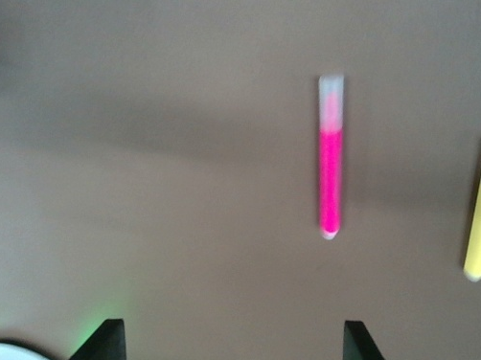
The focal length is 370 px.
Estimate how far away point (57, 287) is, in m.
0.428
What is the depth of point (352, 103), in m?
0.248
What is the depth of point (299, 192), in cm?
29.8
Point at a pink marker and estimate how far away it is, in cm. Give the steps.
Location: (329, 175)
Edges: (318, 157), (342, 157)
Apparent size = 342 - 318 = 24 px
Actual size ~ 1.7 cm
Depth = focal length * actual size / apparent size = 370 * 1.7 / 24 = 26.2 cm
